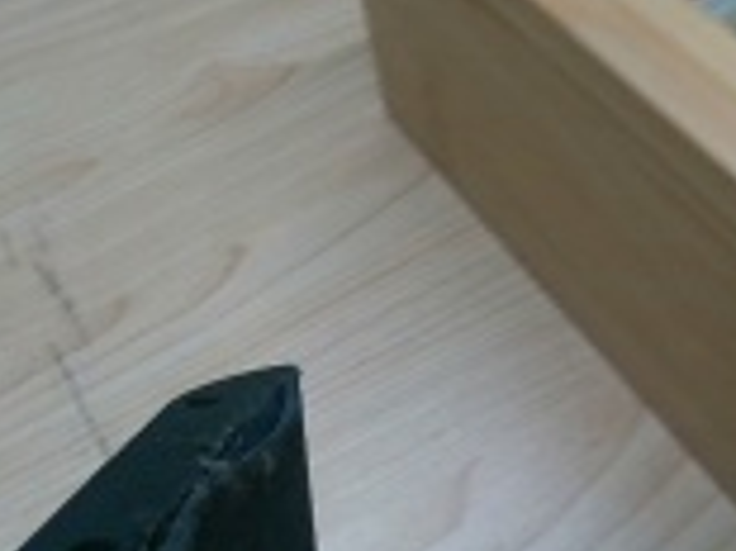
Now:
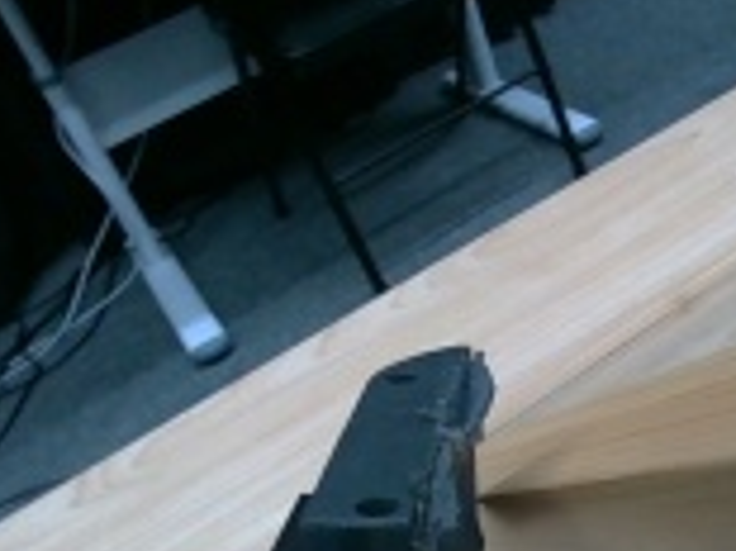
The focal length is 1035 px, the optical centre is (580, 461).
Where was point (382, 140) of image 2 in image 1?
out of view
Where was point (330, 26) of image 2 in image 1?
out of view
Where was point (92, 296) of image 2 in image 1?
out of view
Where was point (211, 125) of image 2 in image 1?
out of view
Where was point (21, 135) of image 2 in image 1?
out of view
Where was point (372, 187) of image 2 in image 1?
out of view
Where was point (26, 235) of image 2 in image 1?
out of view
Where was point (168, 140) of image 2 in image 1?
out of view
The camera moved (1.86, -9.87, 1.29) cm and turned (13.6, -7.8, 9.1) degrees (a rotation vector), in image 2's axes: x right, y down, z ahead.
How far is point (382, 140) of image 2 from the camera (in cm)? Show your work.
In image 1: out of view, so can't triangulate
Estimated depth ≈ 214.3 cm
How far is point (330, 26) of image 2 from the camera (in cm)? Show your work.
In image 1: out of view, so can't triangulate
Estimated depth ≈ 154.0 cm
